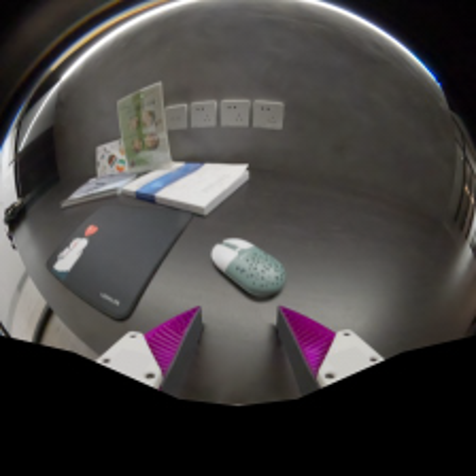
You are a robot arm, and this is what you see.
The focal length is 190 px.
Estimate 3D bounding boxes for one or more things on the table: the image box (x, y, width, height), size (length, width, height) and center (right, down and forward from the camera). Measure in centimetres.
- green and white computer mouse: [210, 238, 75, 60]; [10.4, 5.0, 2.9]; [1.0, 3.8, 23.7] cm

